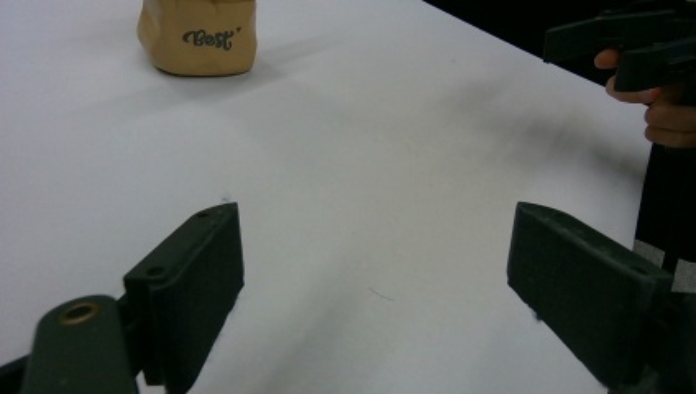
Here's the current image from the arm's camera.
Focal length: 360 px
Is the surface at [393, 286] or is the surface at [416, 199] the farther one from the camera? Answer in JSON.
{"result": "surface at [416, 199]"}

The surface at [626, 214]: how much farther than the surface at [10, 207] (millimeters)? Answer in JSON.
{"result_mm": 117}

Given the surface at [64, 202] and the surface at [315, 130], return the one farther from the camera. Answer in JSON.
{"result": "surface at [315, 130]"}

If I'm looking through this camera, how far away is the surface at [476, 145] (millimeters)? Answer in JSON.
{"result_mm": 299}

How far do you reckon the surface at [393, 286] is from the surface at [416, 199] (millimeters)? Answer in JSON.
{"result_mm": 71}

